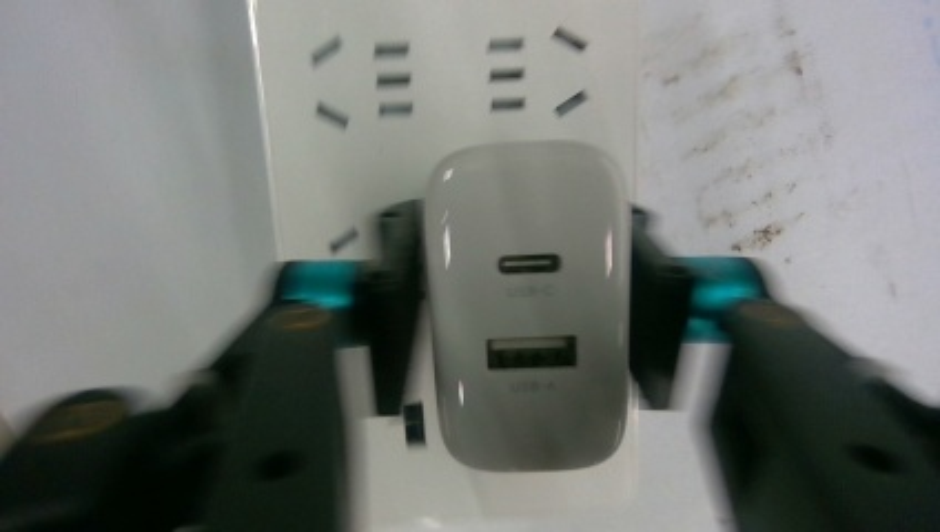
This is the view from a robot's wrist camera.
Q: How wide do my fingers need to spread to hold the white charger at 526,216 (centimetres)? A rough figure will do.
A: It measures about 3 cm.
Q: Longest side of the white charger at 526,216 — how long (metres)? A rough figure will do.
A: I'd guess 0.06 m.
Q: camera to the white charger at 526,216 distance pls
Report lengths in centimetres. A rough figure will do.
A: That's 8 cm.
